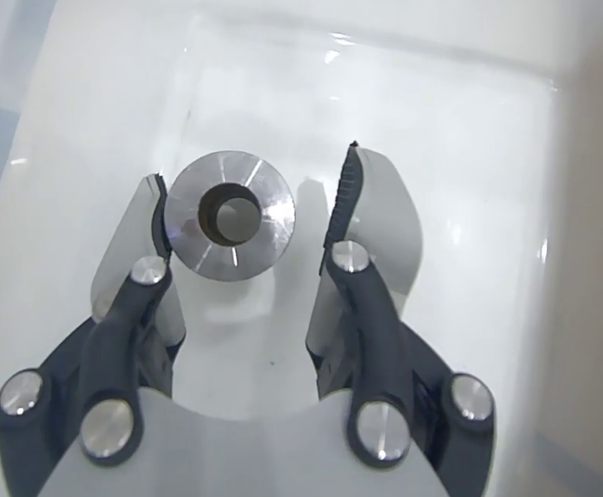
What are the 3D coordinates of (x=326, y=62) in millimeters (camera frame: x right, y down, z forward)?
(11, -82, 154)

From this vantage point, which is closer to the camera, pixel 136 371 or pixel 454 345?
pixel 136 371

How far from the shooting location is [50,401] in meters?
0.068

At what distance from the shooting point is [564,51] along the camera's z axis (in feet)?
0.479

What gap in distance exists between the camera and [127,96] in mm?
145

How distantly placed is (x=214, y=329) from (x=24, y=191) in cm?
10.0

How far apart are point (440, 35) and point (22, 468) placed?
18.7cm

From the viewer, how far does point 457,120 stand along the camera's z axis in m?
0.161

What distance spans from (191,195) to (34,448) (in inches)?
2.49

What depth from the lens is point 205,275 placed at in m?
0.101

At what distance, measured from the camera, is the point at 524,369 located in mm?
168

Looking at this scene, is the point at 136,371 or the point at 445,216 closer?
the point at 136,371

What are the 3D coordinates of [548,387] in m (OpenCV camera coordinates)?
(0.096, 0.054, 0.161)

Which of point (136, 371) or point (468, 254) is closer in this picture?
point (136, 371)

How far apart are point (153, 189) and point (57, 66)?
94mm

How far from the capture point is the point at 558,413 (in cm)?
15.4

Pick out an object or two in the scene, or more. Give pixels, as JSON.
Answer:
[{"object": "metal ring", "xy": [230, 224]}]

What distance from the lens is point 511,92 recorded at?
0.532ft
